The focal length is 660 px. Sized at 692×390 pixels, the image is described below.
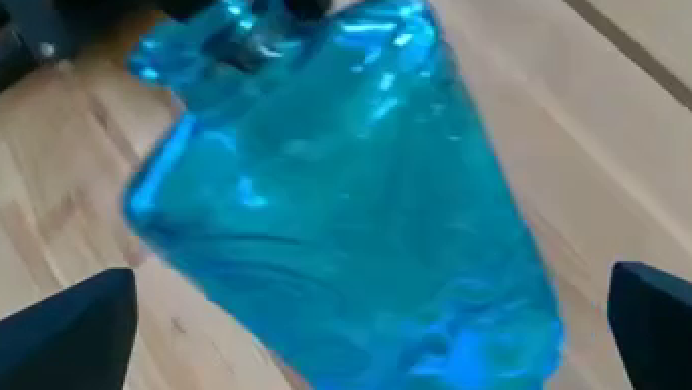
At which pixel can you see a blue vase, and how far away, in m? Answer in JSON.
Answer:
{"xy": [350, 221], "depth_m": 0.099}

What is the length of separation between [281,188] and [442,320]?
3.7 centimetres

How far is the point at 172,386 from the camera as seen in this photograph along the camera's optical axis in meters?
0.384

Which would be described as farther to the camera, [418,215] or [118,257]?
[118,257]

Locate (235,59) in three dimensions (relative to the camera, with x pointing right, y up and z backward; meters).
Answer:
(-0.019, 0.023, -0.111)

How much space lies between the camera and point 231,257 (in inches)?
3.95

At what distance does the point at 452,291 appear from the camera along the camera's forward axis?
0.112 m

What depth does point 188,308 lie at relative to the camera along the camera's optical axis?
1.308 ft

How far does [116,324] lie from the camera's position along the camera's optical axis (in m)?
0.095

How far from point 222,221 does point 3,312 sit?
383 millimetres

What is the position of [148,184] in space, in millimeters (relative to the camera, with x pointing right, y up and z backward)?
(-33, 2, -109)

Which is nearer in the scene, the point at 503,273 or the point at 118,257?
the point at 503,273

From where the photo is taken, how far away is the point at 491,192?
0.382 ft

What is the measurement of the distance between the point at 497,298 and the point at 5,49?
45.3 centimetres

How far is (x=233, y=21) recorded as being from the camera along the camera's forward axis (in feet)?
0.359

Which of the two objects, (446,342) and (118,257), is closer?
(446,342)

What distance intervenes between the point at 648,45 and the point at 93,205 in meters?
0.340

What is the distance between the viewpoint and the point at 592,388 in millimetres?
355
